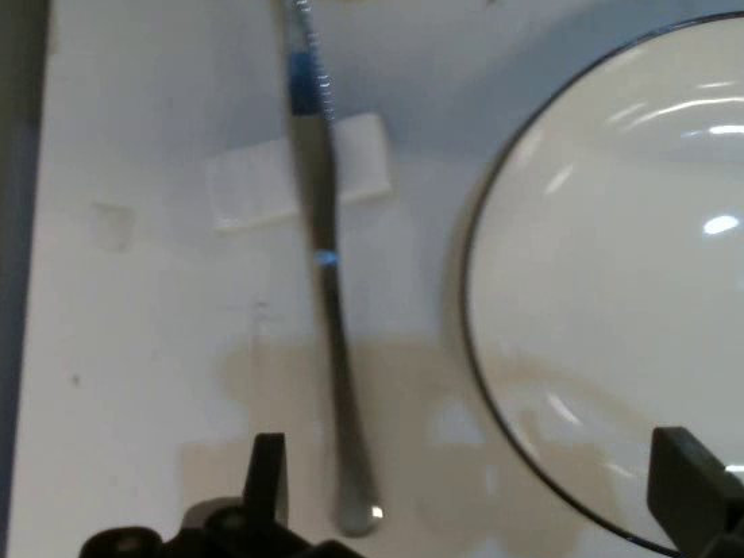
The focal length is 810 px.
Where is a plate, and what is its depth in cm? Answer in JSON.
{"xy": [610, 285], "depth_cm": 30.7}
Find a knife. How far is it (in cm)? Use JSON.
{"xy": [327, 300], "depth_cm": 33.4}
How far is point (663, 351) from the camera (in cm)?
30.6
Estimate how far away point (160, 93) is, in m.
0.35
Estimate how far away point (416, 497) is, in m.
0.33
